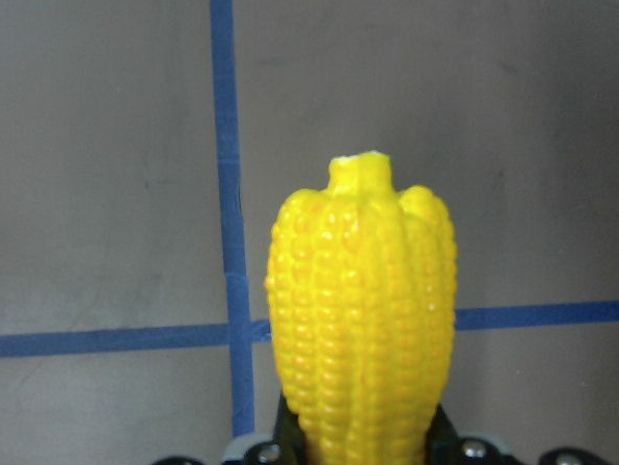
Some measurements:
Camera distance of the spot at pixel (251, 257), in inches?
8.6 in
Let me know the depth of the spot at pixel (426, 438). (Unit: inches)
5.0 in
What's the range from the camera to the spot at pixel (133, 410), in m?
0.221 m
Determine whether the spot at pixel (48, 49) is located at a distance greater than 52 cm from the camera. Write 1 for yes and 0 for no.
0
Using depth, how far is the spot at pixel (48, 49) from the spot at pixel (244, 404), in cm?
18.0 cm
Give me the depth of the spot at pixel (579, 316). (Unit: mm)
225 mm
